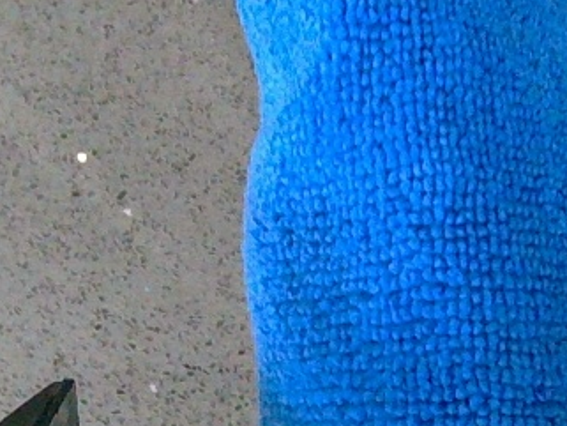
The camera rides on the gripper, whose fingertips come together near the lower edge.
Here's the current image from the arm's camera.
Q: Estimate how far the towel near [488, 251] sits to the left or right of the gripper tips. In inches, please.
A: 0.6 in to the right
